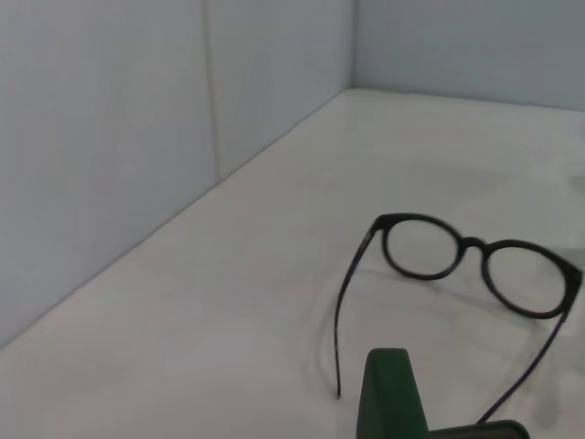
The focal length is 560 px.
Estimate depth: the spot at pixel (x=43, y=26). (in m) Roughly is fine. 0.36
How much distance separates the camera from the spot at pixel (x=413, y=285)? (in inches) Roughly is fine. 17
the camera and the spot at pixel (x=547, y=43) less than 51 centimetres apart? no
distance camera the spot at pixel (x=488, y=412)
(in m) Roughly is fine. 0.32
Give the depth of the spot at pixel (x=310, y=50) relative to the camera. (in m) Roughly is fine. 0.73
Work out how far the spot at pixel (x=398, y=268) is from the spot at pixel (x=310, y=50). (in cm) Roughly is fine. 39
